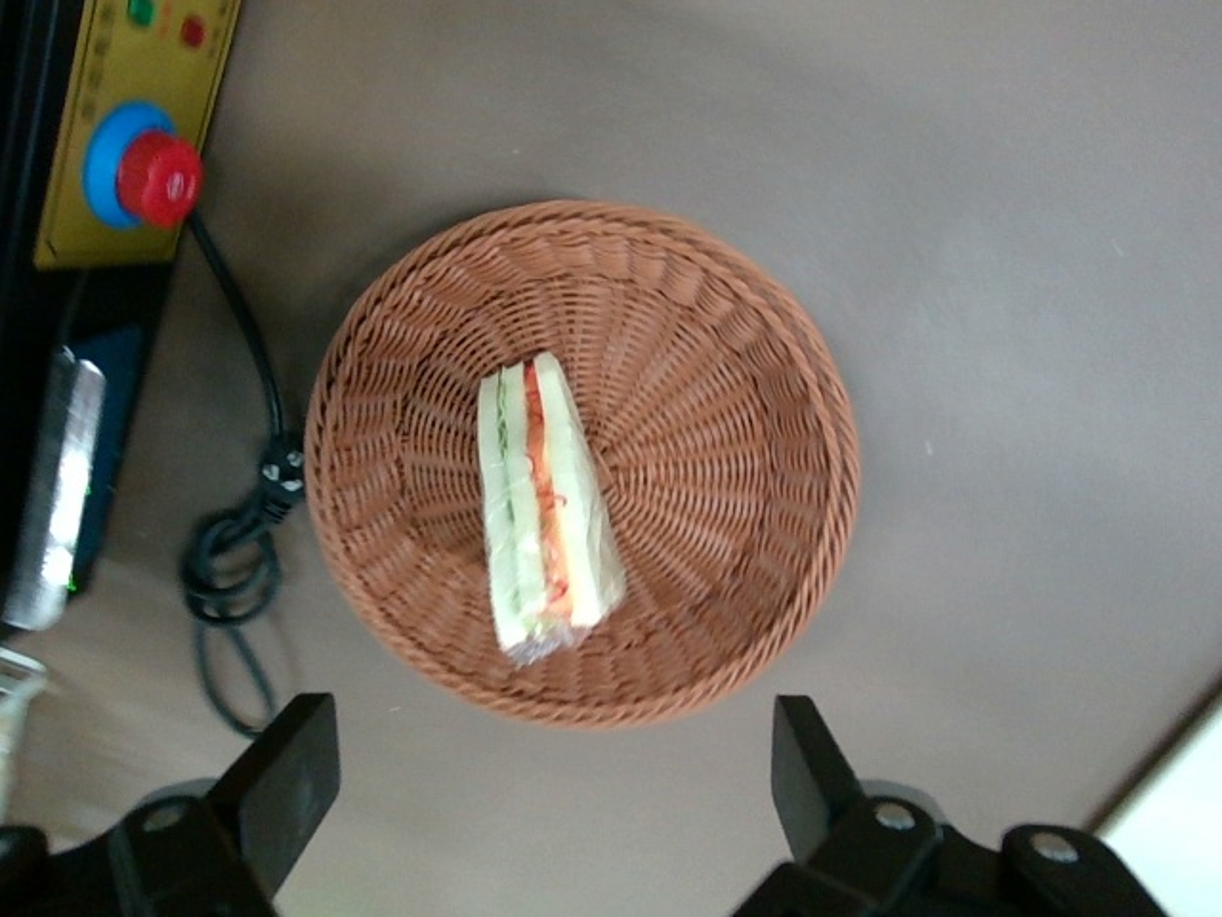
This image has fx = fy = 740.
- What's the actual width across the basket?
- Roughly 0.289m.
